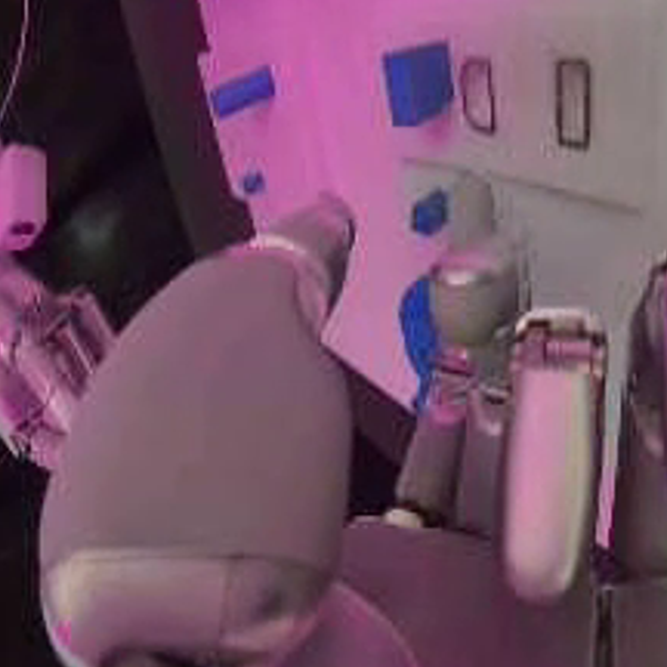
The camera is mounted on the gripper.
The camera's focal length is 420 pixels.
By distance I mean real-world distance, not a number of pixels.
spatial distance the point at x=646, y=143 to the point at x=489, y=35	2.4in
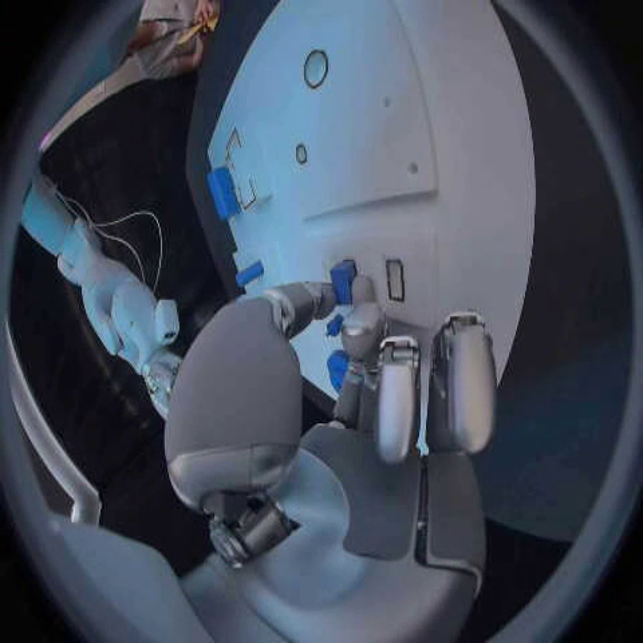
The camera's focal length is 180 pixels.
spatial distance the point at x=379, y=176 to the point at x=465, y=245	2.2in
